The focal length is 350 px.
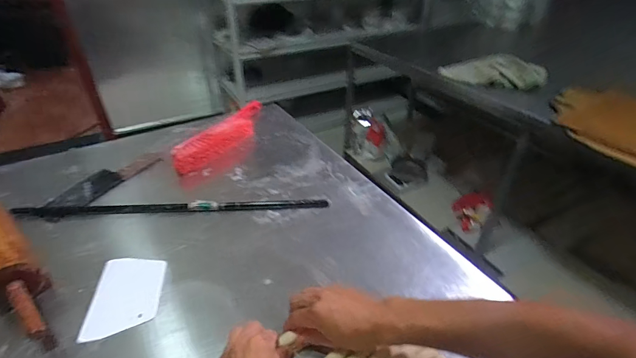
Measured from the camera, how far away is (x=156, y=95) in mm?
2623

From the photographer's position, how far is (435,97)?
2.110 meters

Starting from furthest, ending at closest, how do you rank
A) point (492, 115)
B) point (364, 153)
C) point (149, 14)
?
1. point (149, 14)
2. point (364, 153)
3. point (492, 115)

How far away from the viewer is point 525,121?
3.693 ft

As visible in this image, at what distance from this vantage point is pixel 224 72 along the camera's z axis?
2.713m

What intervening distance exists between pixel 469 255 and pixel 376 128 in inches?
34.77

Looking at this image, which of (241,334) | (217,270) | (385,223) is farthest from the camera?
(385,223)

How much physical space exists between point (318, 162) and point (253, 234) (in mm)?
288

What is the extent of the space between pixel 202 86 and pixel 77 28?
84.4cm

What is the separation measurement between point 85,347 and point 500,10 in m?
2.404

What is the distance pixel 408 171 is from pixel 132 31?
204.7 cm

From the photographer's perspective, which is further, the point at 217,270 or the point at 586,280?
the point at 586,280

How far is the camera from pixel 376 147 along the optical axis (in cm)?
199.1

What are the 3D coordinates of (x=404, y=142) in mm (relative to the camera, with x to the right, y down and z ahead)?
(514, -216, 2071)

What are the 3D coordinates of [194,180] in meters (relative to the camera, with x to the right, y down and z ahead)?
(-0.300, 0.004, 0.845)

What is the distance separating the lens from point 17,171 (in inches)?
31.74

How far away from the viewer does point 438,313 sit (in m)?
0.421

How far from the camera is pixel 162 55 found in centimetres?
250.3

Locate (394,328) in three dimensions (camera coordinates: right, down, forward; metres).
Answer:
(0.094, 0.183, 0.425)

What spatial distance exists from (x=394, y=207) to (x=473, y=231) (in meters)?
1.007

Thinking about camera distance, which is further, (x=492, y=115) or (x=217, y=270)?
(x=492, y=115)

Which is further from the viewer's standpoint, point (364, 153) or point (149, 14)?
point (149, 14)

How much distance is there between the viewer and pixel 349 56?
6.762ft
